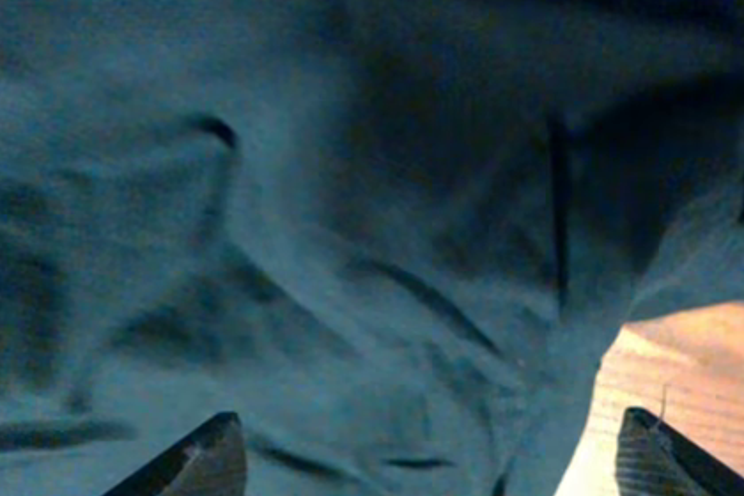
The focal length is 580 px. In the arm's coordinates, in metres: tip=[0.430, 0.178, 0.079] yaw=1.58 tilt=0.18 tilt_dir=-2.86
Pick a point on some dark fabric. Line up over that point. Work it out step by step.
Dark fabric: at (300, 178)
Going straight down, the gripper lands at: (441, 290)
Offset right in the image ≈ -0.042 m
Offset up in the image ≈ 0.034 m
Image right, in the arm's axes = (cos(yaw), sin(yaw)) = (cos(1.58), sin(1.58)) = (-0.009, 1.000)
Image up, in the arm's axes = (-sin(yaw), cos(yaw)) = (-1.000, -0.009)
Move = offset right × image right + offset up × image up = -0.042 × (-0.009, 1.000) + 0.034 × (-1.000, -0.009) = (-0.034, -0.042) m
New position = tip + move = (0.430, 0.178) + (-0.034, -0.042) = (0.396, 0.136) m
Length of the move = √((-0.034)² + (-0.042)²) = 0.054 m
Lined up to begin with (within 0.02 m)? 0.054 ≥ 0.02, so no
